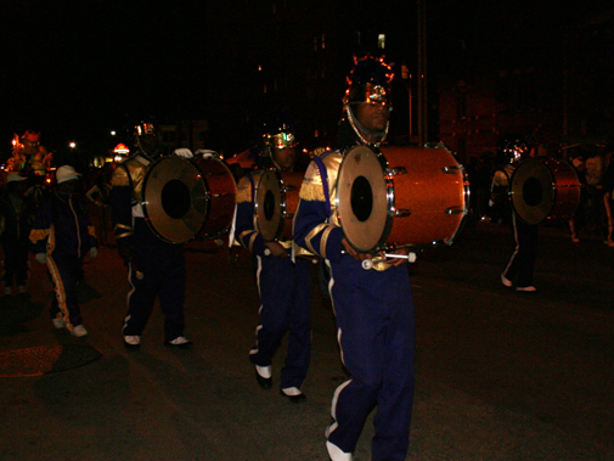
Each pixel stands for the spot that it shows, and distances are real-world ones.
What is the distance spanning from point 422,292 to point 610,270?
3922 millimetres

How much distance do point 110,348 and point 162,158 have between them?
2.22m

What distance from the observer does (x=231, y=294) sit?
9760 mm

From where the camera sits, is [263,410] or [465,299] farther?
[465,299]

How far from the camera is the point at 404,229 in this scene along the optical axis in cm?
336

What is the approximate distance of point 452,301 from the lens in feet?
28.5

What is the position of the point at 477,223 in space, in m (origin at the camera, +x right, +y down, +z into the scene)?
(6.04, -0.26, 21.42)

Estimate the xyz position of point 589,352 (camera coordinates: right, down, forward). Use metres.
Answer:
(2.83, 1.22, 5.98)

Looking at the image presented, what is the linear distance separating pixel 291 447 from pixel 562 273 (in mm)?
8002

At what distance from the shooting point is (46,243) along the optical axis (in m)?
7.81

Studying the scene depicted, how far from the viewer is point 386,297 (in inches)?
137

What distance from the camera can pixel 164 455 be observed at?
13.6 feet

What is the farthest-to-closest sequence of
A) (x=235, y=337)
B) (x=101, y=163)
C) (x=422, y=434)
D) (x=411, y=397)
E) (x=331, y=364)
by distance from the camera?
(x=101, y=163), (x=235, y=337), (x=331, y=364), (x=422, y=434), (x=411, y=397)

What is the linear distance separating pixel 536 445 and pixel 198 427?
2406mm

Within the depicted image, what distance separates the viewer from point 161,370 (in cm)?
606

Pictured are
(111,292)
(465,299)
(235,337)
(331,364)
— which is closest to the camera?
(331,364)

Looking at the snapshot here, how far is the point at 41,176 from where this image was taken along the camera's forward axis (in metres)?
12.0

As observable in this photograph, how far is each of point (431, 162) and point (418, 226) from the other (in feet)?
1.36

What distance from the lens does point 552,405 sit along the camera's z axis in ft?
15.3

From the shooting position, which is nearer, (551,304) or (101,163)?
(551,304)

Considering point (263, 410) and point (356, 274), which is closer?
point (356, 274)

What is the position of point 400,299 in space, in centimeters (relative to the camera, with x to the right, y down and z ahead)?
(54, 40, 353)

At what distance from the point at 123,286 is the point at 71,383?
536 centimetres
